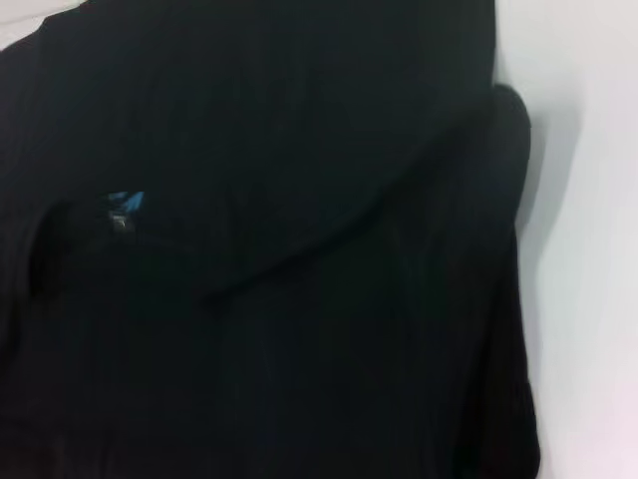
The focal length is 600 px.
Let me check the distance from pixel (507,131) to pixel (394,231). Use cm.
Just about 7.4 cm.

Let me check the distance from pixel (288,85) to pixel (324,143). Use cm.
Just about 5.9 cm.

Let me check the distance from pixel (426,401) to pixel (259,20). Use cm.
Just about 29.5 cm.

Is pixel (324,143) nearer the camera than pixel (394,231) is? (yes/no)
No.

